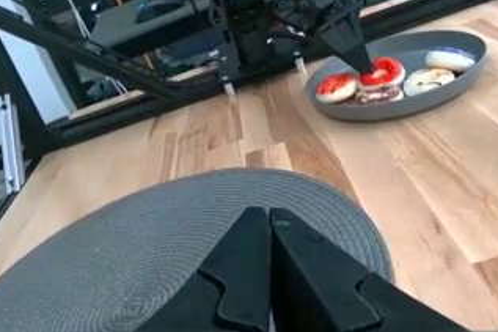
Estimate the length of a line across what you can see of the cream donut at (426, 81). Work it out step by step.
Actual size ≈ 5.1 cm
Edge pixels: (402, 87), (451, 71)
Apparent size = √((451 - 402)² + (87 - 71)²) = 52 px
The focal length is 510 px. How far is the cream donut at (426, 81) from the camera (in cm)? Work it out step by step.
Depth = focal length × actual size / apparent size = 510 × 5.1 / 52 = 50.0 cm
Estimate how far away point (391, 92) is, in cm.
51.9
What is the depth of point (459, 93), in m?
0.50
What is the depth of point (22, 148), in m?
0.76
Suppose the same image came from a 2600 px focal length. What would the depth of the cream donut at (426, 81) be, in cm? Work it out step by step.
Depth = focal length × actual size / apparent size = 2600 × 5.1 / 52 = 255.0 cm
